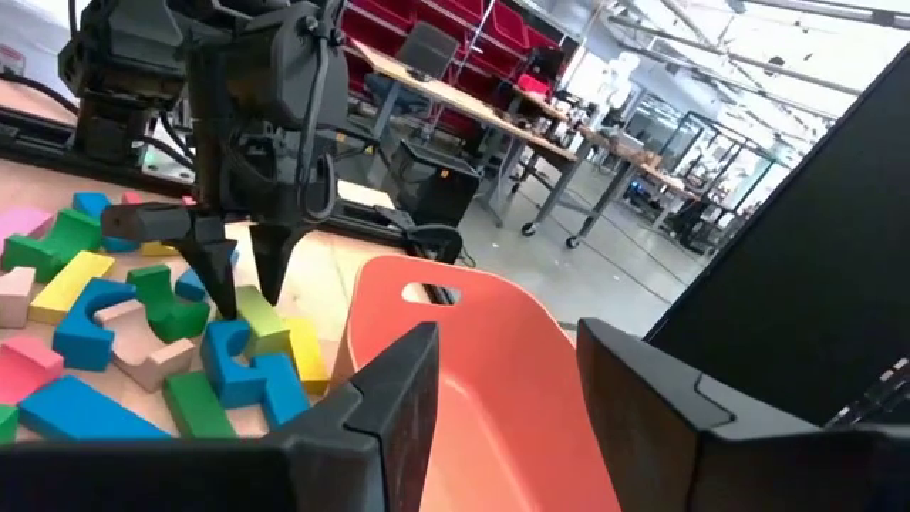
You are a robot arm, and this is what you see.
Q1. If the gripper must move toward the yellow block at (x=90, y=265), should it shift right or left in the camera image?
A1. left

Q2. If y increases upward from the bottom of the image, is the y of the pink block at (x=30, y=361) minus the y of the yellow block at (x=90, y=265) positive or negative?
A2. negative

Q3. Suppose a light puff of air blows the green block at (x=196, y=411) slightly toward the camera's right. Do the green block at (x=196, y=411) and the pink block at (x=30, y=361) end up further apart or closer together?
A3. further apart

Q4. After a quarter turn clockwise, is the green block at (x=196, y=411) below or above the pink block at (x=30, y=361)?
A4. below

